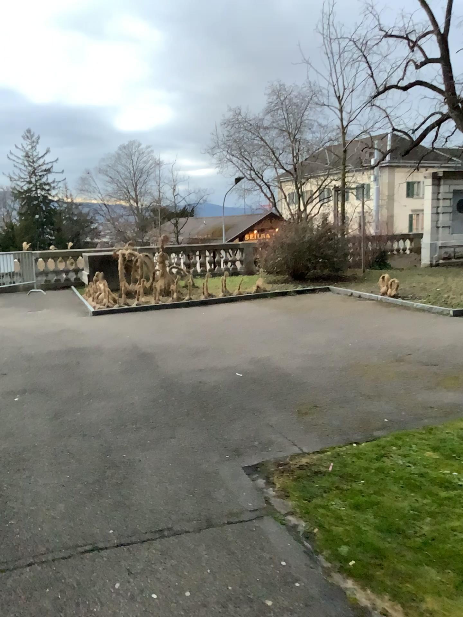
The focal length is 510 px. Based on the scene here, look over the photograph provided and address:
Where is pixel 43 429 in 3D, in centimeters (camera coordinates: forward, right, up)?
(380, -139, -94)

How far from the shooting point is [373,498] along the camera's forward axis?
8.97ft

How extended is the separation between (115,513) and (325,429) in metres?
1.65

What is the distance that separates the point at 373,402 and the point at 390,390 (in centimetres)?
33

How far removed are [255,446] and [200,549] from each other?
1.14 meters

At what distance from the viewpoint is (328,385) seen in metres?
4.64

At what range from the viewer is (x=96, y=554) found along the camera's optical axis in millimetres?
2359

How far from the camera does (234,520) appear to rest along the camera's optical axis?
261 cm

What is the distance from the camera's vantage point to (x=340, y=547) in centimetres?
236

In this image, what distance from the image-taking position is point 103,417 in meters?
4.01

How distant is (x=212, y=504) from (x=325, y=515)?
603 mm

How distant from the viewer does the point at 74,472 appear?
3.13 meters

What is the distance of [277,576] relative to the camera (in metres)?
2.21

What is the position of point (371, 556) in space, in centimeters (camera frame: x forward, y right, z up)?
(227, 62, -113)

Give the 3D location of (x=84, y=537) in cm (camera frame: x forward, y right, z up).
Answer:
(249, -71, -114)

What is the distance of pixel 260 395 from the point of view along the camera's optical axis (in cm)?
445

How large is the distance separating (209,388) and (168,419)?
0.79m
